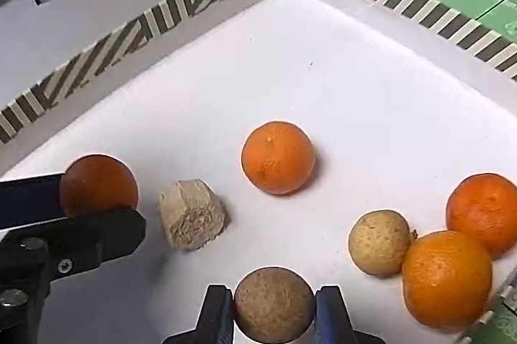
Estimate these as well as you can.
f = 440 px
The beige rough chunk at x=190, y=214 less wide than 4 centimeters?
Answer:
yep
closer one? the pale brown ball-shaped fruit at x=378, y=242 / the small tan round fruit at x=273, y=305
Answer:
the small tan round fruit
